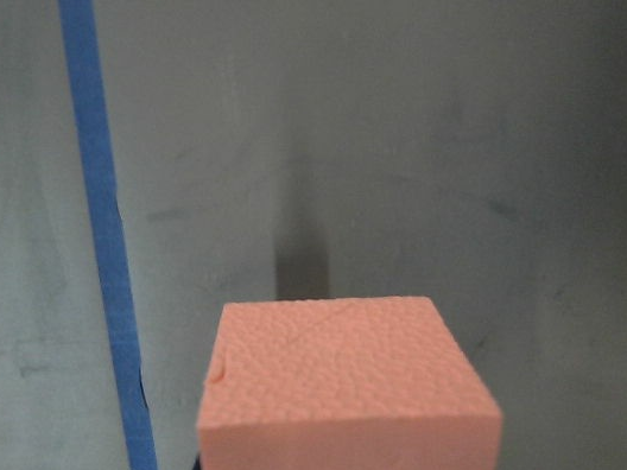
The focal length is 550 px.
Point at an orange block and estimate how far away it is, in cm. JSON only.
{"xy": [348, 415], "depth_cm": 10.2}
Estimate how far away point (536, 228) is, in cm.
18.6
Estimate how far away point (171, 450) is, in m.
0.20
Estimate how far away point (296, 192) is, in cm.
18.1
